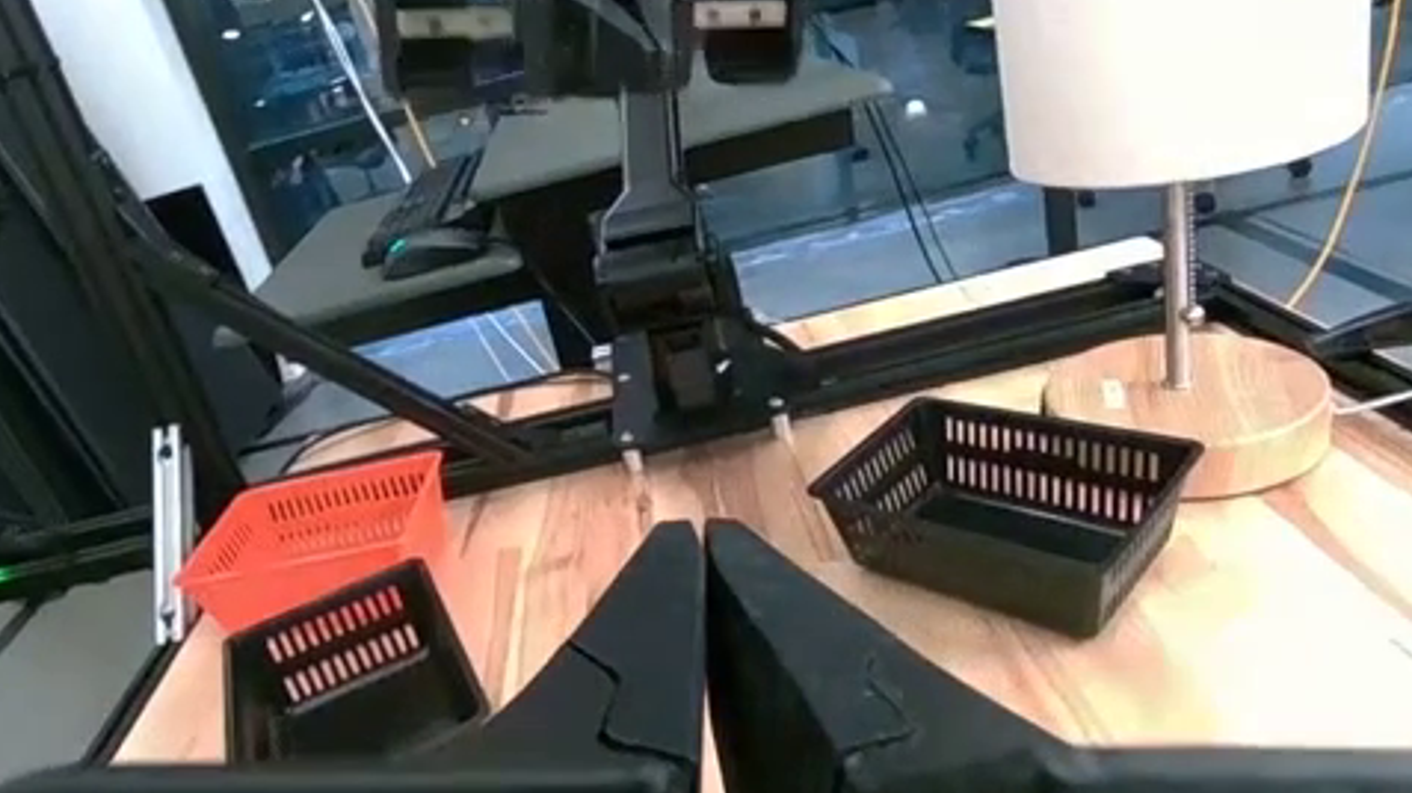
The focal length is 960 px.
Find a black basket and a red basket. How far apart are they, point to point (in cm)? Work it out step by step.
Black basket: pixel (1004, 507), depth ≈ 53.1 cm
Red basket: pixel (321, 528), depth ≈ 65.9 cm
Offset in the image plane ≈ 42.0 cm
Depth offset = 65.9 − 53.1 = 12.8 cm
Total distance = √(offset in the image plane² + depth offset²) = √(42.0² + 12.8²) = 43.9 cm
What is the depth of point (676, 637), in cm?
7.4
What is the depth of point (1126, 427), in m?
0.484
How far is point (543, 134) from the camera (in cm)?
124.2
